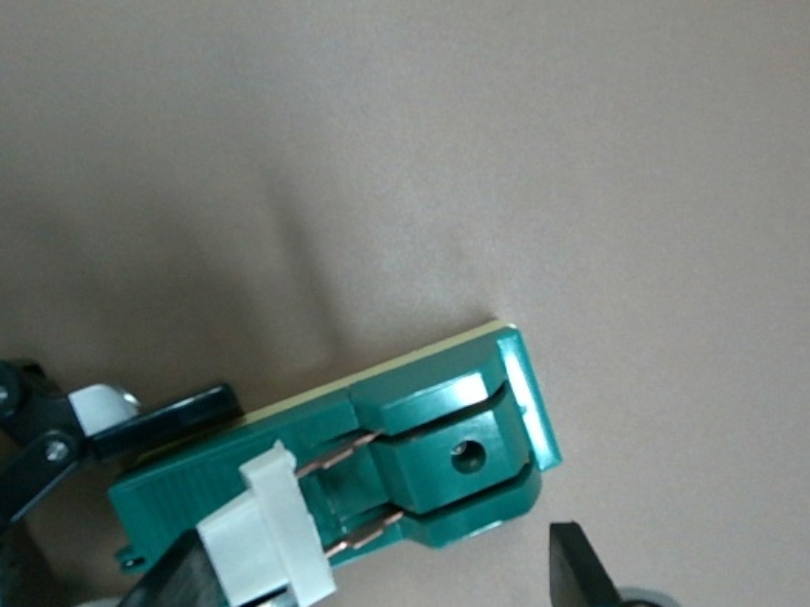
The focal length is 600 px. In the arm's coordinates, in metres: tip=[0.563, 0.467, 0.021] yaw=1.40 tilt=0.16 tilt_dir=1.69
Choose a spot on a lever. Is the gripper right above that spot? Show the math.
Lever: at (274, 524)
Spot straight below the gripper: (385, 550)
Error right in the image ≈ -0.027 m
Error up in the image ≈ 0.017 m
Image right, in the arm's axes = (cos(yaw), sin(yaw)) = (cos(1.40), sin(1.40)) = (0.170, 0.985)
Image up, in the arm's axes = (-sin(yaw), cos(yaw)) = (-0.985, 0.170)
Move = error right × image right + error up × image up = -0.027 × (0.170, 0.985) + 0.017 × (-0.985, 0.170) = (-0.021, -0.024) m
Target = tip + move = (0.563, 0.467) + (-0.021, -0.024) = (0.542, 0.443) m
Length of the move = √((-0.021)² + (-0.024)²) = 0.032 m
Lined up (within 0.02 m)? 0.032 ≥ 0.02, so no
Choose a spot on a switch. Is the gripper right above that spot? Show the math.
Switch: at (391, 472)
Spot straight below the gripper: (385, 550)
Error right in the image ≈ 0.002 m
Error up in the image ≈ 0.026 m
Image right, in the arm's axes = (cos(yaw), sin(yaw)) = (cos(1.40), sin(1.40)) = (0.170, 0.985)
Image up, in the arm's axes = (-sin(yaw), cos(yaw)) = (-0.985, 0.170)
Move = error right × image right + error up × image up = 0.002 × (0.170, 0.985) + 0.026 × (-0.985, 0.170) = (-0.025, 0.006) m
Target = tip + move = (0.563, 0.467) + (-0.025, 0.006) = (0.538, 0.473) m
Length of the move = √((-0.025)² + 0.006²) = 0.026 m
Lined up (within 0.02 m)? 0.026 ≥ 0.02, so no
